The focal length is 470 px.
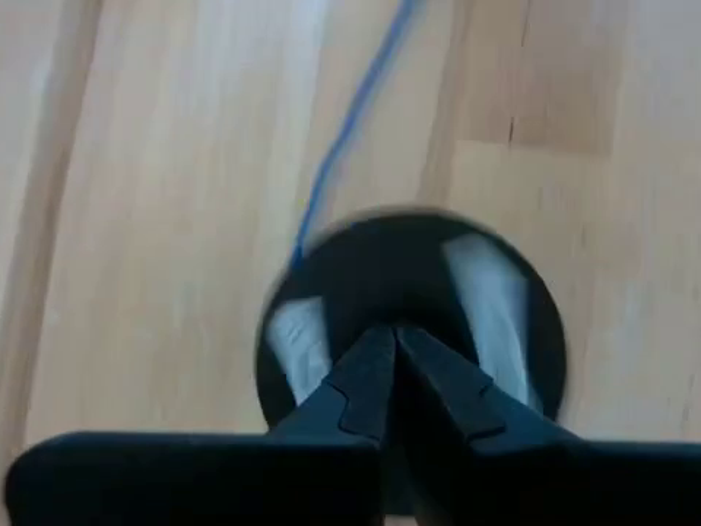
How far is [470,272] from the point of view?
0.124 m

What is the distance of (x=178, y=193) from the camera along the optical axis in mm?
144

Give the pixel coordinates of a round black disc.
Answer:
(409,316)

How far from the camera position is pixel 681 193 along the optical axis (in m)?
0.136

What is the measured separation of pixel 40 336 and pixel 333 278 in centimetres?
9.3

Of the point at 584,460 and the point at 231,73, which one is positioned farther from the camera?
the point at 231,73

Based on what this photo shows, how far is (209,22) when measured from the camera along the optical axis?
15.0cm

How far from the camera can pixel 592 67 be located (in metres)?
0.142

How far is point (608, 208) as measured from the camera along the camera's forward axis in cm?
13.6

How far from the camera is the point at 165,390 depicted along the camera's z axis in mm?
137

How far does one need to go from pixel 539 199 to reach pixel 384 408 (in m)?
0.094

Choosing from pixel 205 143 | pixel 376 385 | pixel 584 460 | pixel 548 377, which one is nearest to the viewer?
pixel 584 460

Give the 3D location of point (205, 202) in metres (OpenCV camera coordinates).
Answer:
(-0.044, -0.018, 0.143)

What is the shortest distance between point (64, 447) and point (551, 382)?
11.9cm

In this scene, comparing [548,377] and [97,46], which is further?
[97,46]

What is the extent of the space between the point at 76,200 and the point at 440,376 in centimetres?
12.8

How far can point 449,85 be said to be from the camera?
0.143m

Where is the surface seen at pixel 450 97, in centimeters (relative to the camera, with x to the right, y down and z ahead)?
(3.0, -5.0, 14.3)
